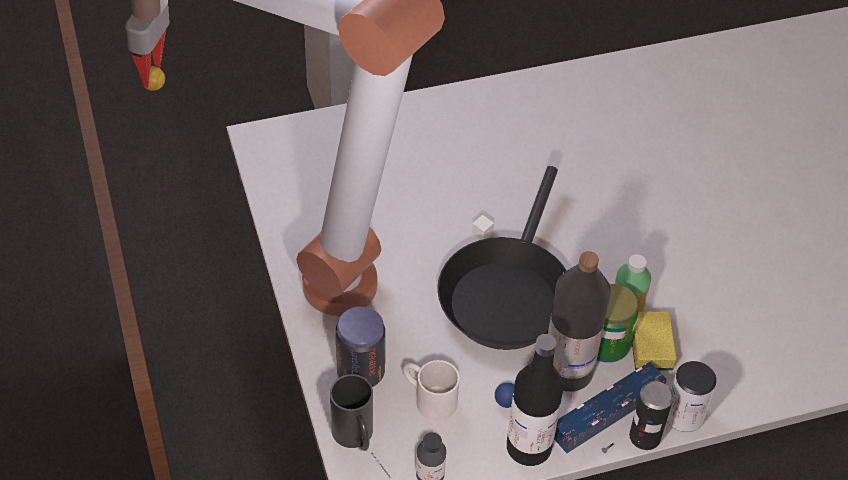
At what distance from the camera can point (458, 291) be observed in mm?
2566

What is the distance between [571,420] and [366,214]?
47.7 cm

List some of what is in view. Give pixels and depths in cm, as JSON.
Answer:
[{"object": "bottle", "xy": [579, 320], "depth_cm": 228.3}]

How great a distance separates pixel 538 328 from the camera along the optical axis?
2.520m

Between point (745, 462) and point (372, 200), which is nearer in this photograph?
point (372, 200)

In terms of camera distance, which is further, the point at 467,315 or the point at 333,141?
the point at 333,141

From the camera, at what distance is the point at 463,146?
2.792 m

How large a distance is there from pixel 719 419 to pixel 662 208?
1.528ft

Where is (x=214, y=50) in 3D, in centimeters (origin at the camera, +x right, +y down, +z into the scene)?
(-57.6, -52.1, 394.9)

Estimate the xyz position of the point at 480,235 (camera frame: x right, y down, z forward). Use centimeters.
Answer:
(10.4, -0.8, 264.0)

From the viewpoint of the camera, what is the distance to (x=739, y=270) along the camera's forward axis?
2619 mm

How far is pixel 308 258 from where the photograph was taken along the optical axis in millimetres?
2456

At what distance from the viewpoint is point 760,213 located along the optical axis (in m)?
2.706

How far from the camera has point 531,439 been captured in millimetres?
2286

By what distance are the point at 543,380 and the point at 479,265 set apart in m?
0.456

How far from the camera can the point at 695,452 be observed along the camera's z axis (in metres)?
3.192

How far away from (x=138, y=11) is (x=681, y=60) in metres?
1.167

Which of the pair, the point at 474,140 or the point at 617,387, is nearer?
the point at 617,387
